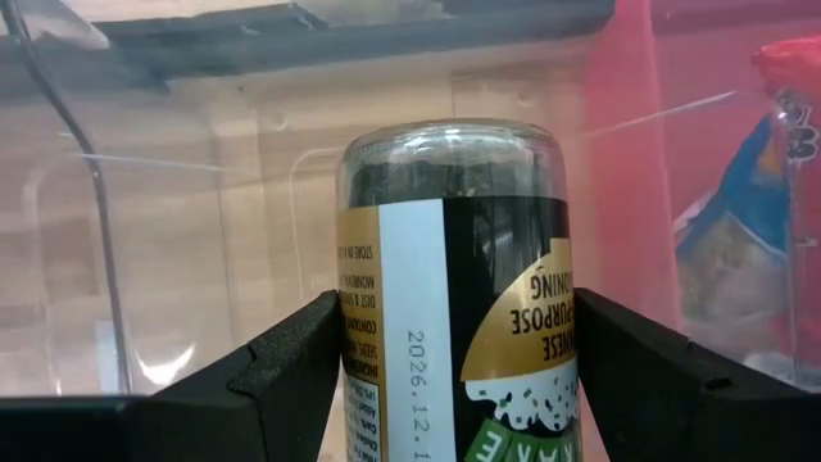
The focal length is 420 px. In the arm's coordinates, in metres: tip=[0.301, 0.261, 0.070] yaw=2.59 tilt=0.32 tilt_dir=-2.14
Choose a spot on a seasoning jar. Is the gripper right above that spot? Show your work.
Seasoning jar: pixel (456, 282)
Spot straight below the gripper: (452, 307)
Offset right in the picture ≈ -0.002 m
Offset up in the picture ≈ 0.011 m
Picture right, in the arm's axes = (cos(yaw), sin(yaw)) = (cos(2.59), sin(2.59)) = (-0.852, 0.524)
Picture up, in the arm's axes = (-sin(yaw), cos(yaw)) = (-0.524, -0.852)
Move = offset right × picture right + offset up × picture up = -0.002 × (-0.852, 0.524) + 0.011 × (-0.524, -0.852) = (-0.004, -0.010) m
Target = tip + move = (0.301, 0.261) + (-0.004, -0.010) = (0.297, 0.251) m
Length of the move = √((-0.004)² + (-0.010)²) = 0.011 m
Lined up (within 0.02 m)? 0.011 < 0.02, so yes
